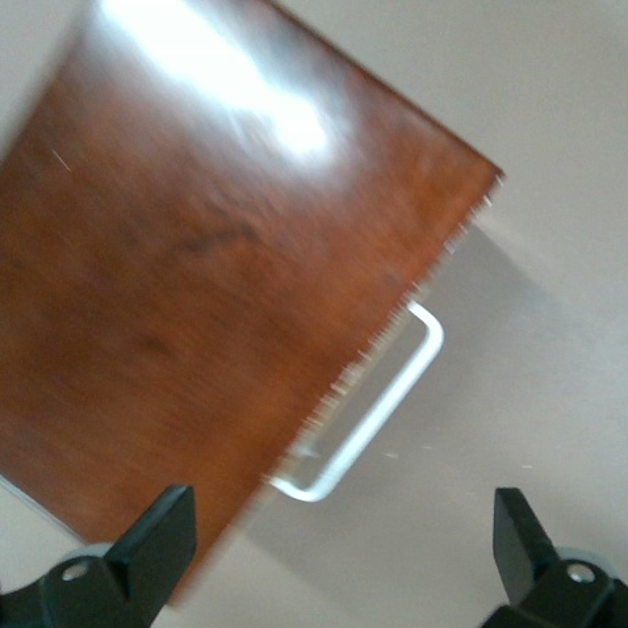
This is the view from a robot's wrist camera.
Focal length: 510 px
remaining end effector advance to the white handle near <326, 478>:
20.7 centimeters
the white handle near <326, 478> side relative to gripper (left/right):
Left
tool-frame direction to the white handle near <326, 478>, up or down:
Down
